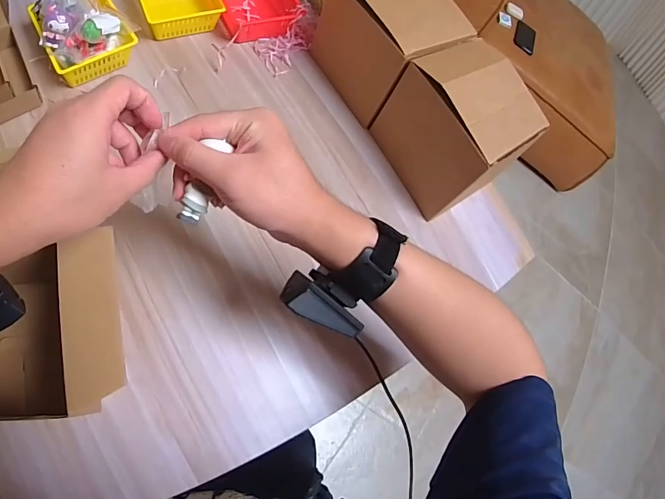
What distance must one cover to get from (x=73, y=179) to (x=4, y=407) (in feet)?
1.02

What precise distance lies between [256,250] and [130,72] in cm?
30.3

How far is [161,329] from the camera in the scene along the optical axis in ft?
1.49

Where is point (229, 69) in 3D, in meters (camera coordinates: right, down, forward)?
(-0.135, -0.250, 0.580)

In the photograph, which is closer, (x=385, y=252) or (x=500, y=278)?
(x=385, y=252)

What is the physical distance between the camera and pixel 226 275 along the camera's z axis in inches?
19.43

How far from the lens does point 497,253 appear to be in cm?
63.0

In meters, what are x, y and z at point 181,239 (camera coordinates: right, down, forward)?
(-0.170, -0.010, 0.489)

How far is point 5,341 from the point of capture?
38.3cm

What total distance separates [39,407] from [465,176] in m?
0.53

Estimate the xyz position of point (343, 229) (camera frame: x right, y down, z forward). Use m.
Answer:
(0.008, -0.014, 0.319)

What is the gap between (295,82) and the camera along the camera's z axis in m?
0.61

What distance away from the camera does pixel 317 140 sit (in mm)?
585

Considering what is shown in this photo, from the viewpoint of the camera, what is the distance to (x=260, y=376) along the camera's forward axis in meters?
0.47

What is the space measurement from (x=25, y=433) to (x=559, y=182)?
1.91m

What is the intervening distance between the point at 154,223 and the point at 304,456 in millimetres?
391

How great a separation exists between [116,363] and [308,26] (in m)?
0.57

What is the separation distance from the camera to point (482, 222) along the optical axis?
636 millimetres

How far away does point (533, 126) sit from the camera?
511mm
